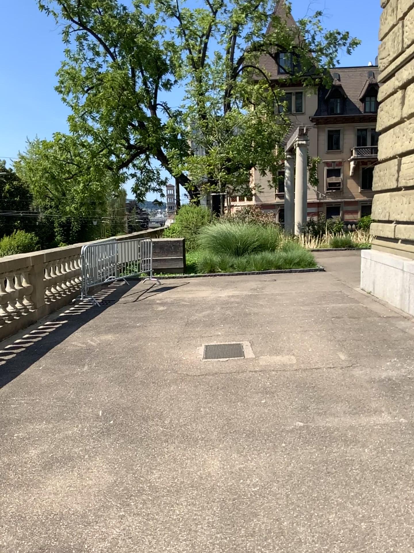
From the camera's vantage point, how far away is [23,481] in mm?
2744

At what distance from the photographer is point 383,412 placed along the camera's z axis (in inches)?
131

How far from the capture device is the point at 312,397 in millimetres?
3711

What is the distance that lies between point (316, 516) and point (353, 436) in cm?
89

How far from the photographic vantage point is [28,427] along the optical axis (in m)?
3.42

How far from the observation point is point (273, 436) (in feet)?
10.2

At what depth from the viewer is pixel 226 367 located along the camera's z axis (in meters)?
4.64

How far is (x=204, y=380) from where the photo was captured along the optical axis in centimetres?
430

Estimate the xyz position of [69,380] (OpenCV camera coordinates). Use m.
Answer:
(-1.34, 1.07, 4.47)

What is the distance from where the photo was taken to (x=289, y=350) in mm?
4949

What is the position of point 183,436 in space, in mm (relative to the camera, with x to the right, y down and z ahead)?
(-160, 1162, 3207)

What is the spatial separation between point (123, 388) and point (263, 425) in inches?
59.5

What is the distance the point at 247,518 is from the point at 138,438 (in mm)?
1160

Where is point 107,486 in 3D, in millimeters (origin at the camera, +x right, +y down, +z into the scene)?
(-569, 1246, 2646)

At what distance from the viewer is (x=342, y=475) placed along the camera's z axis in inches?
103
